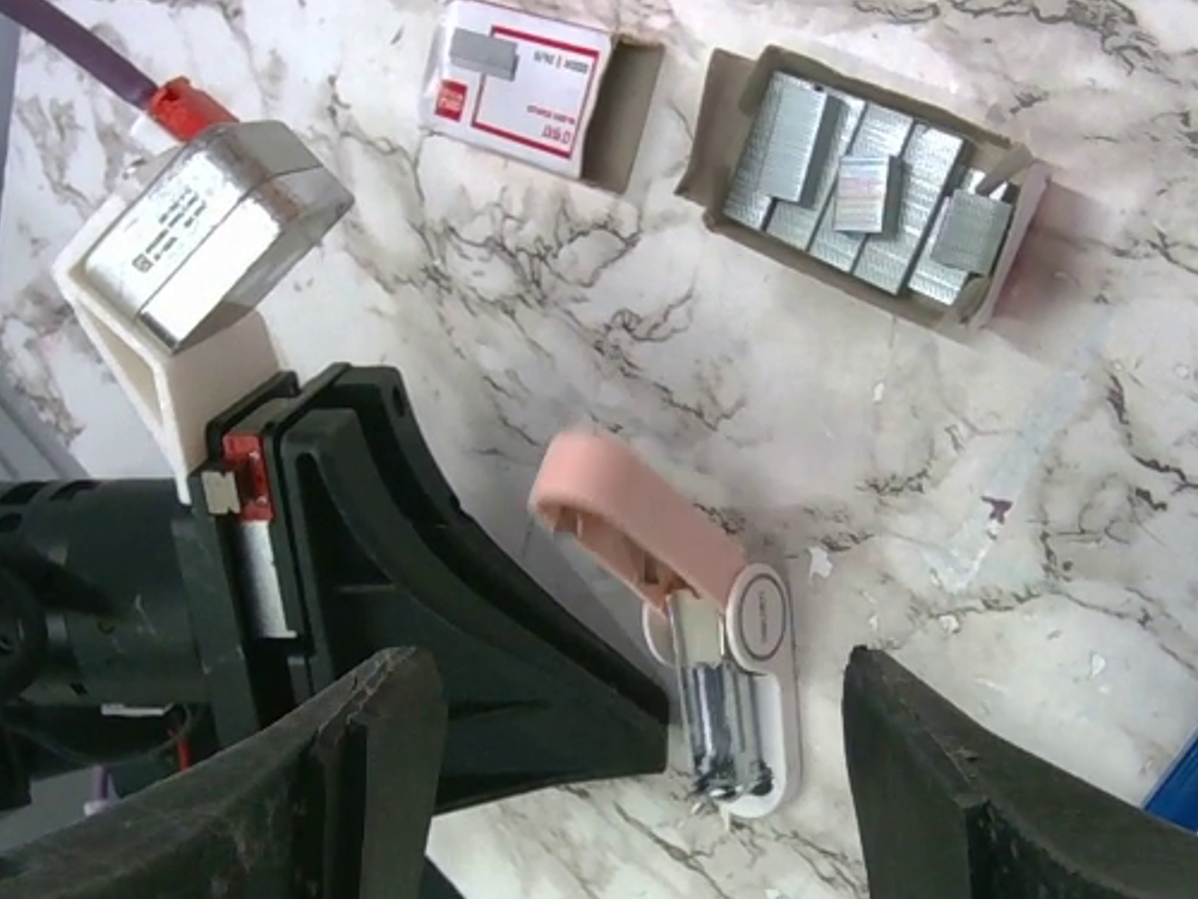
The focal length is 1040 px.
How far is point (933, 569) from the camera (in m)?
0.236
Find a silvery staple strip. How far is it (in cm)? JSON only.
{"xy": [933, 149], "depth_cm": 21.6}
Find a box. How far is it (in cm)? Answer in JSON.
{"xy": [537, 89], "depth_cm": 27.1}
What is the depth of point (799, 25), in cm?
24.2
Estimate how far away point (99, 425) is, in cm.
47.8
